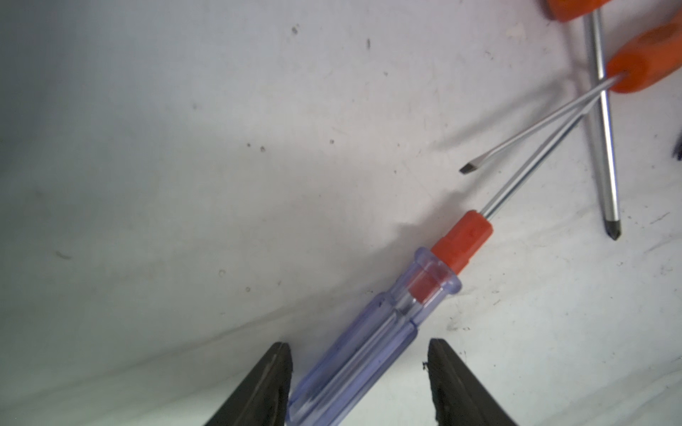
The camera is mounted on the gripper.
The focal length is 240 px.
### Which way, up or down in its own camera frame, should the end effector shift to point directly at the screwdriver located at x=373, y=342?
up

